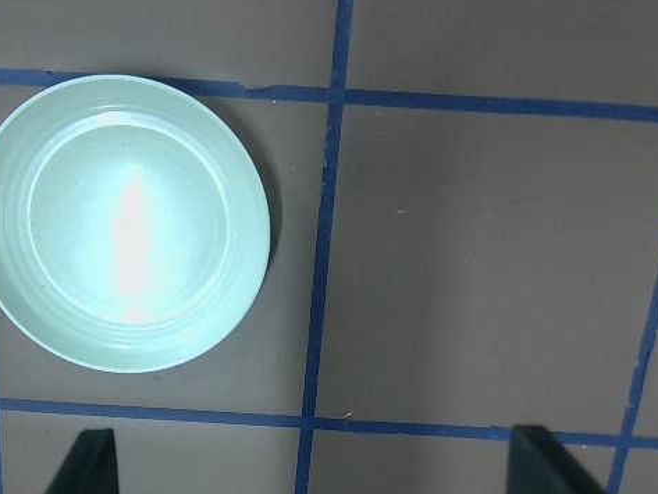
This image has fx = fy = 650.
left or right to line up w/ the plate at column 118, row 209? left
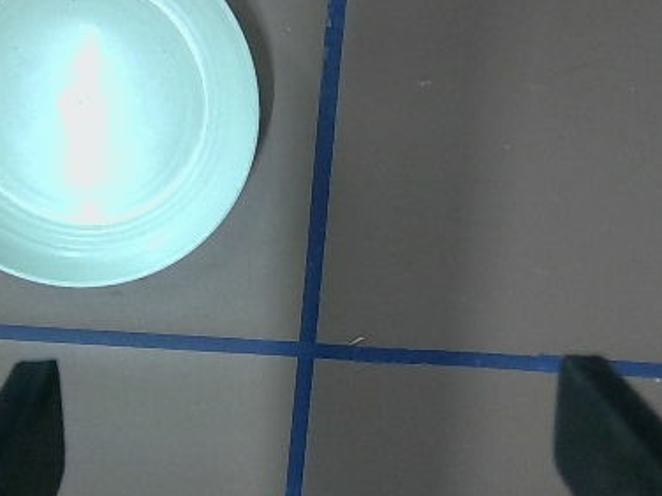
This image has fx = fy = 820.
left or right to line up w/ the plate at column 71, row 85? left
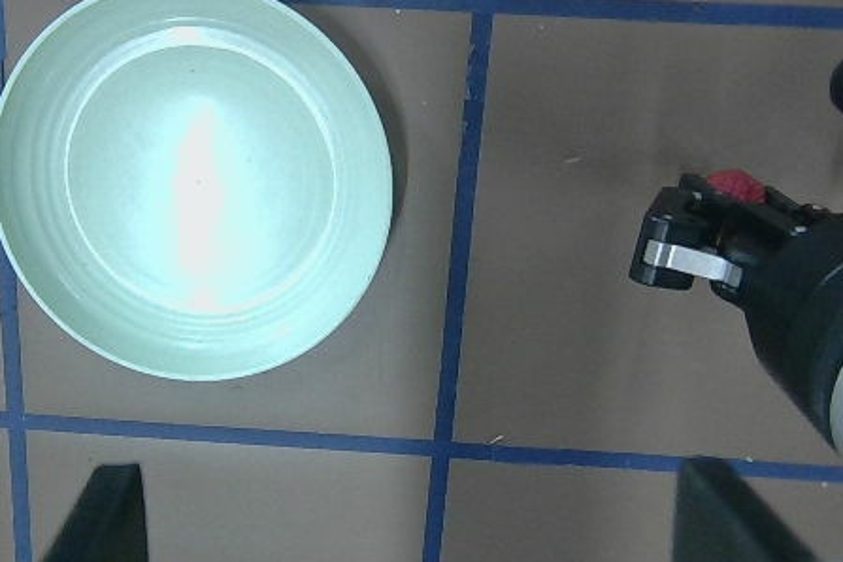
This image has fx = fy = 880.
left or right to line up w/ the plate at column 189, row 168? left
